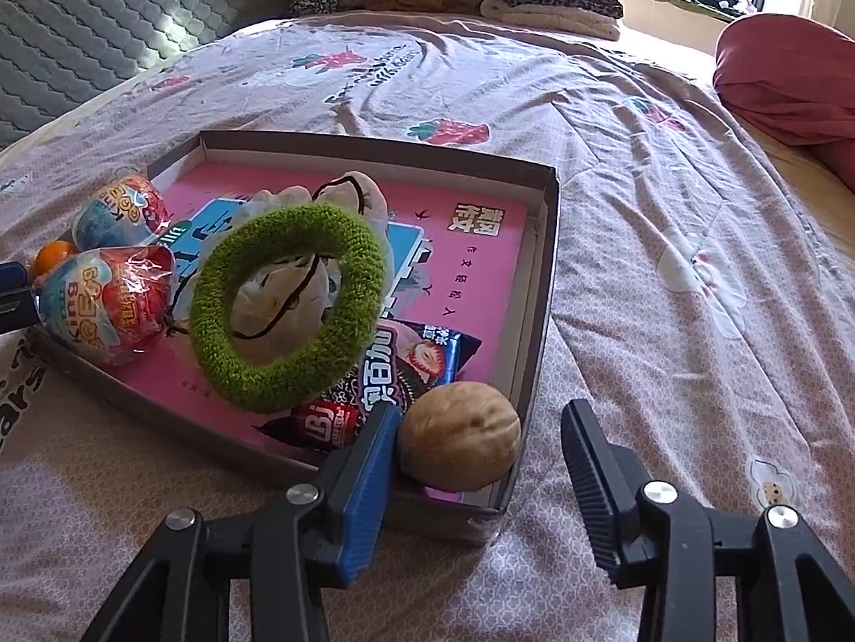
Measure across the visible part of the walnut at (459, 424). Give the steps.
Actual size ≈ 3.2 cm
Edge pixels: (459, 380), (459, 493)
Size in the image = 493 - 380 = 113 px
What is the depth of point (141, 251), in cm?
15.3
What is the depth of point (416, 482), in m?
0.114
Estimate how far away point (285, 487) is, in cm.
12.6
